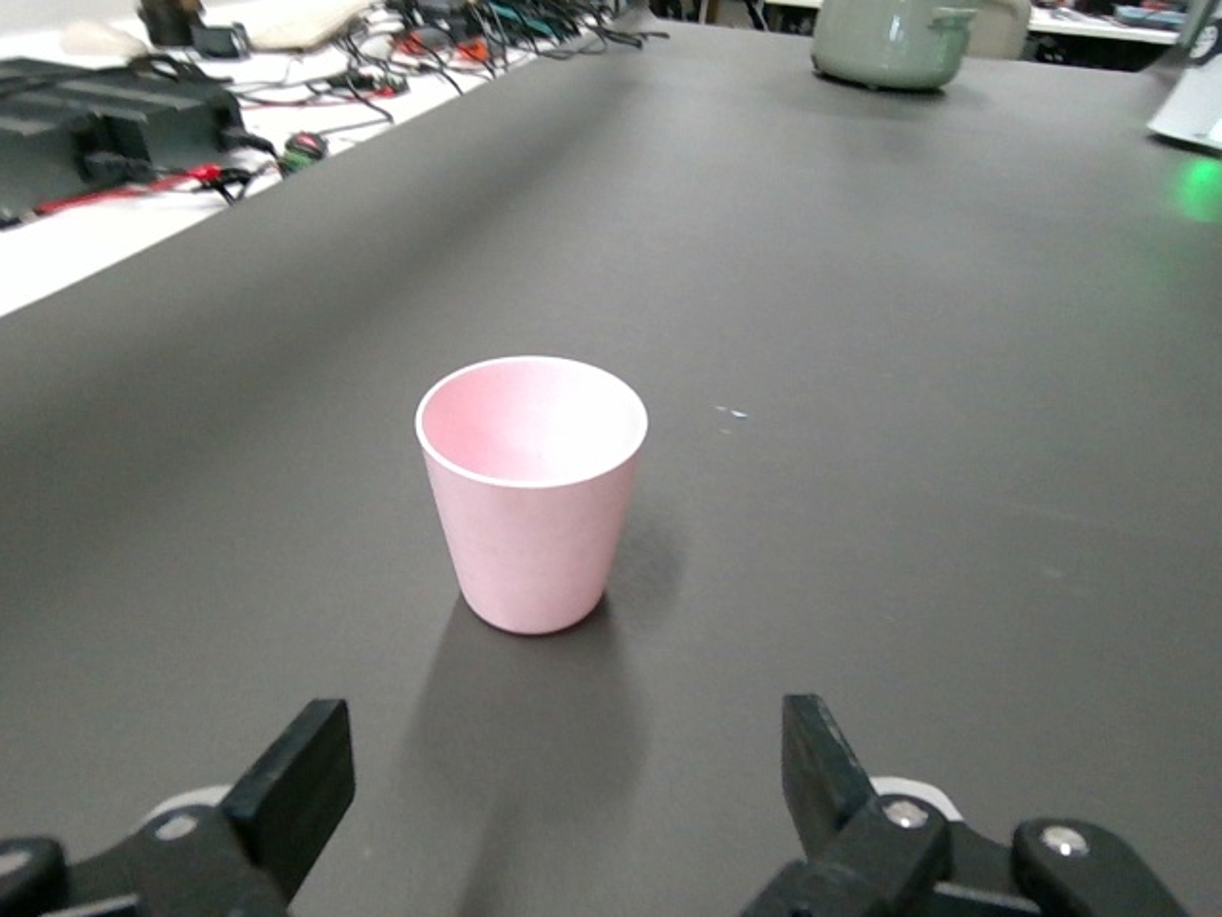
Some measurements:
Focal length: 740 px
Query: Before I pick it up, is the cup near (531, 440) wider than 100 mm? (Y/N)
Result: N
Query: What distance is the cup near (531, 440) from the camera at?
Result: I'd say 287 mm.
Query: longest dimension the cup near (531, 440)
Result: Looks like 100 mm.
